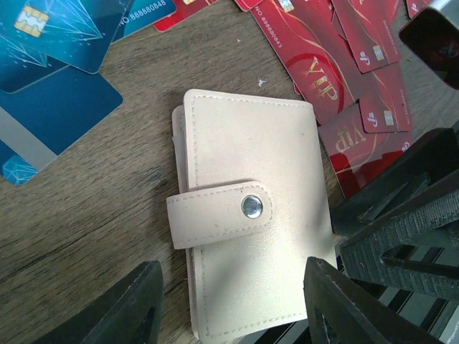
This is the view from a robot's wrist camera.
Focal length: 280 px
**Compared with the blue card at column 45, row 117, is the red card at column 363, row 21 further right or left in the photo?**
right

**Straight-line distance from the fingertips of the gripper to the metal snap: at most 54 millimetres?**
yes

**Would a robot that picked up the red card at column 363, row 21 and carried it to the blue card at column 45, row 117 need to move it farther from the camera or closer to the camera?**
closer

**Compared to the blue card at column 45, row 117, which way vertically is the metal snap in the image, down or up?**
down

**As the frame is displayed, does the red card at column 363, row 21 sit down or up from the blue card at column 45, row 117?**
up

